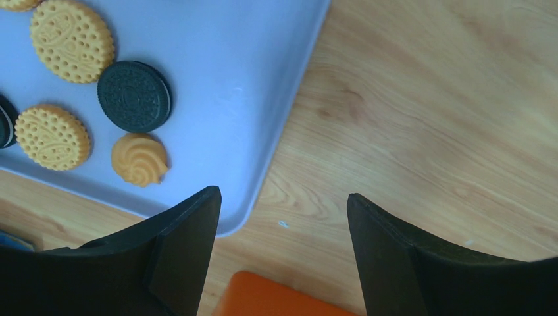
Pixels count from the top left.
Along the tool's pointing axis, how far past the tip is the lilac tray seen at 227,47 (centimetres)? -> Approximately 8.2 centimetres.
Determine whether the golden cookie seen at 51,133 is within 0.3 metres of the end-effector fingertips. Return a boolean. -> True
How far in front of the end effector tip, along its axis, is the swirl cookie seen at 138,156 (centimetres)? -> Roughly 4.7 centimetres ahead of the tips.
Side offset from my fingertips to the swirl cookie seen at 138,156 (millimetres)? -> Just about 103 millimetres to the left.
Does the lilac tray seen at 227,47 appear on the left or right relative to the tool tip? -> Left, judging by the image.
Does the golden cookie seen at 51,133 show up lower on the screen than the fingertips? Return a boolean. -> False.
